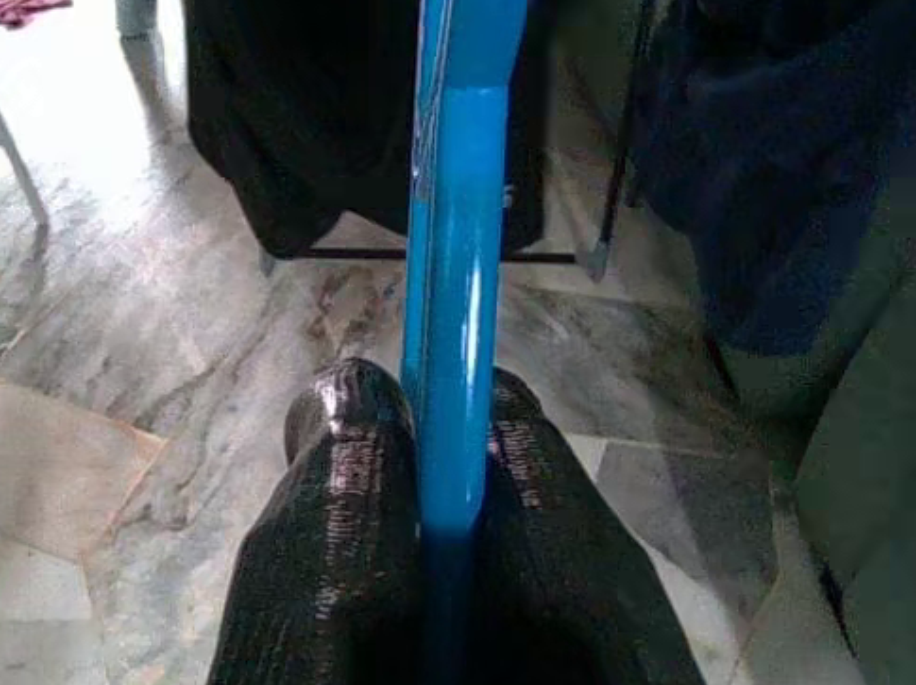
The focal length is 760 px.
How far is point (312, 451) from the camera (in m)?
0.07
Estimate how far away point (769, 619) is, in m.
0.84
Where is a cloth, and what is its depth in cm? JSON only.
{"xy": [796, 44], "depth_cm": 56.9}
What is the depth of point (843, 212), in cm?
60.3
